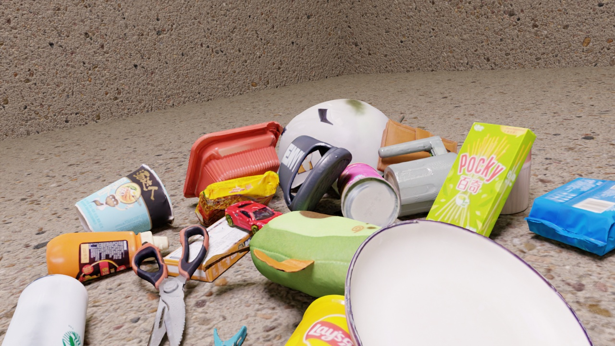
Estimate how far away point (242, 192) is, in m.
0.690
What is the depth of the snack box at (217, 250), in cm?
61.4
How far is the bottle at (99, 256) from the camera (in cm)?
59.5
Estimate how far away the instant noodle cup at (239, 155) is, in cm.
76.8
